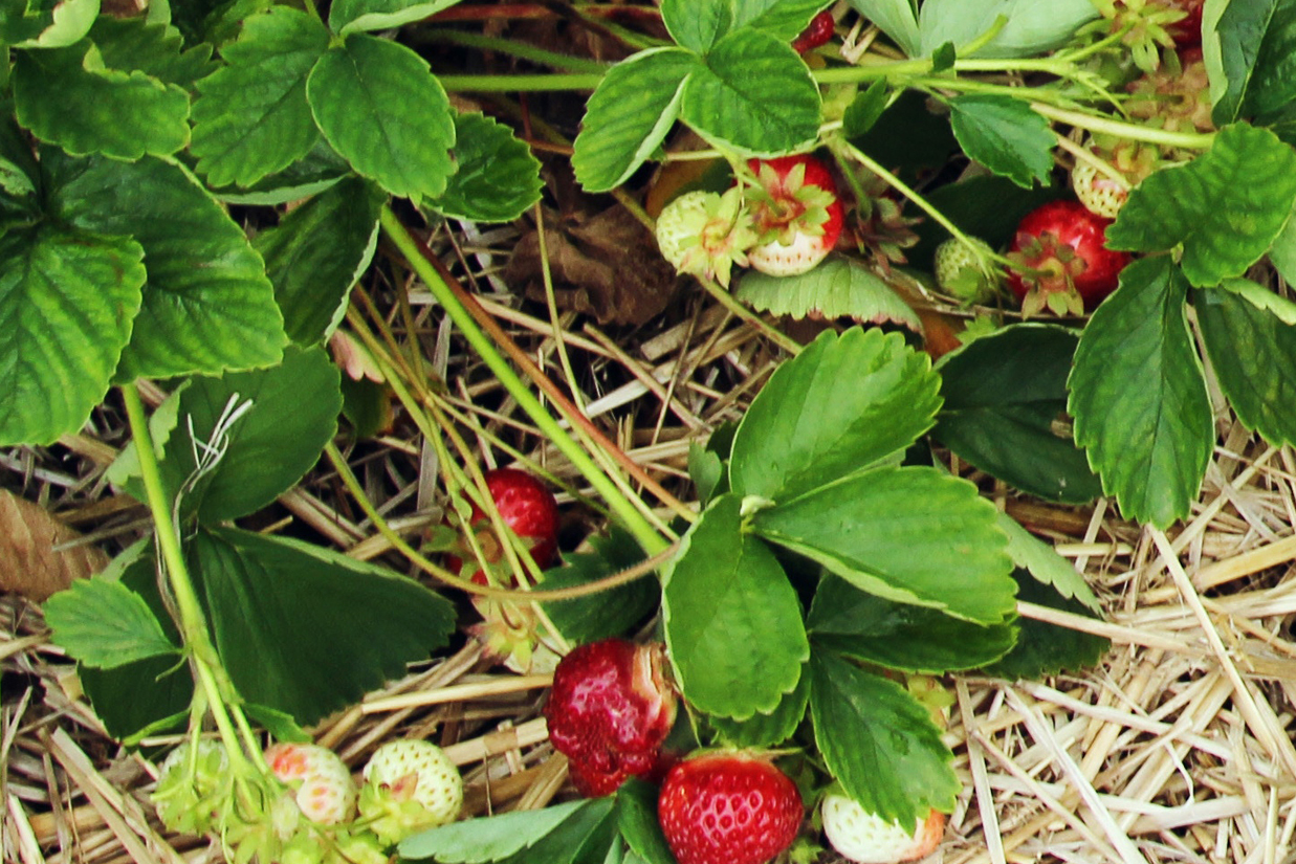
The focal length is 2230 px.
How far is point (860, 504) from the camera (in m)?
0.454
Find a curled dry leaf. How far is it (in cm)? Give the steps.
Location: (596, 266)
Endpoints: (513, 249), (674, 284)
Apparent size = sqrt((674 - 513)^2 + (284 - 249)^2) = 165 px
True size: about 3.9 cm
Distance = focal length * true size / apparent size = 2230 * 3.9 / 165 = 52.7 cm
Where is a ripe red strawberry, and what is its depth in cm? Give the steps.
Location: (610, 712)
Endpoints: (596, 796), (622, 639)
Apparent size = sqrt((622 - 596)^2 + (796 - 639)^2) = 159 px
True size: about 3.5 cm
Distance = focal length * true size / apparent size = 2230 * 3.5 / 159 = 49.1 cm
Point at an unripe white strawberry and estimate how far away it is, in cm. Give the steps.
Location: (876, 834)
Endpoints: (824, 824), (937, 843)
Apparent size = sqrt((937 - 824)^2 + (843 - 824)^2) = 115 px
True size: about 2.6 cm
Distance = focal length * true size / apparent size = 2230 * 2.6 / 115 = 50.4 cm
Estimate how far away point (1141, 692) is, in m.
0.517
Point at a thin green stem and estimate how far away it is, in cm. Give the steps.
Location: (183, 585)
Endpoints: (124, 388), (239, 773)
Apparent size = sqrt((239 - 124)^2 + (773 - 388)^2) = 402 px
True size: about 8.2 cm
Distance = focal length * true size / apparent size = 2230 * 8.2 / 402 = 45.5 cm
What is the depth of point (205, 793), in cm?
44.2
